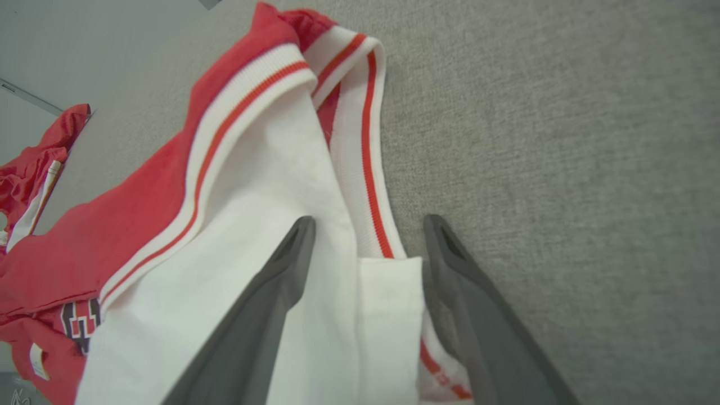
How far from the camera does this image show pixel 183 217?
0.13 metres

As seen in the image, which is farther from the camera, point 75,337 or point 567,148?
point 75,337

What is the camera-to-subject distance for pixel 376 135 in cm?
11.1

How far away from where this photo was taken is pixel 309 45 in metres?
0.10

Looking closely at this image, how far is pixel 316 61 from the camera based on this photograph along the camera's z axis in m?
0.11

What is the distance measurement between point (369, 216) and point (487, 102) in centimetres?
5.8

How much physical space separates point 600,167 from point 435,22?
0.287ft

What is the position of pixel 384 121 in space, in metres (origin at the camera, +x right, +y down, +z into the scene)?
(0.010, -0.032, 0.113)

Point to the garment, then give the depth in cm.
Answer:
(252, 185), 11.1 cm

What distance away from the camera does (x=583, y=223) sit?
0.07 m

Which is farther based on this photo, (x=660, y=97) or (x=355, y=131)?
(x=355, y=131)

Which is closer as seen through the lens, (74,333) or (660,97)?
(660,97)

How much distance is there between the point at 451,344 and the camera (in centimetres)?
8.0

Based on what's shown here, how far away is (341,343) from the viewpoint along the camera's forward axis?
0.08 m

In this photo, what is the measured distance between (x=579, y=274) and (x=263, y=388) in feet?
0.28

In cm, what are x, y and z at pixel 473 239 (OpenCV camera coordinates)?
(3.6, 1.2, 8.6)

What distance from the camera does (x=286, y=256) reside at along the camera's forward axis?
8.2cm

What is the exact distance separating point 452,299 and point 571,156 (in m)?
0.06
